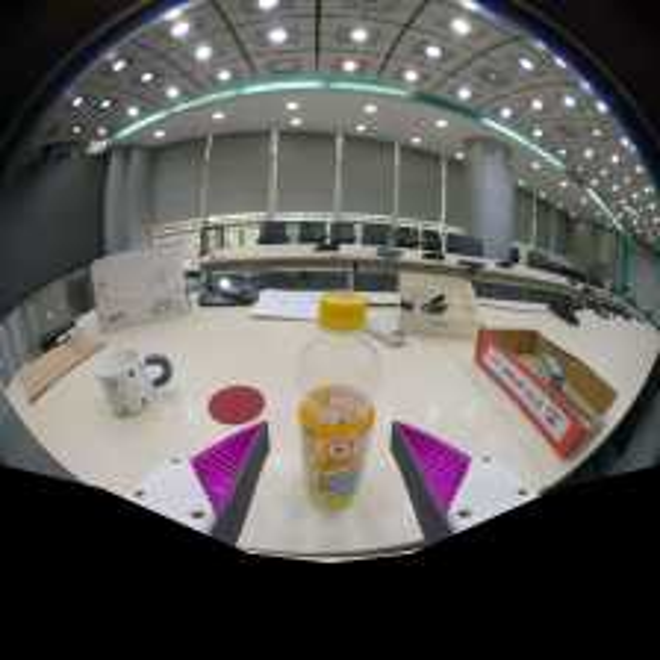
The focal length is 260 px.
Comparing the spot at (422, 257) and the spot at (310, 157), the more distant object is the spot at (310, 157).
Of the spot at (313, 166) and the spot at (384, 443), the more remote from the camera is the spot at (313, 166).
The distance from the camera to the spot at (328, 419) comes out to 0.17 m.
The estimated depth of the spot at (316, 231) from the camera is 4.66 m.
The depth of the spot at (287, 145) is 4.21 m.
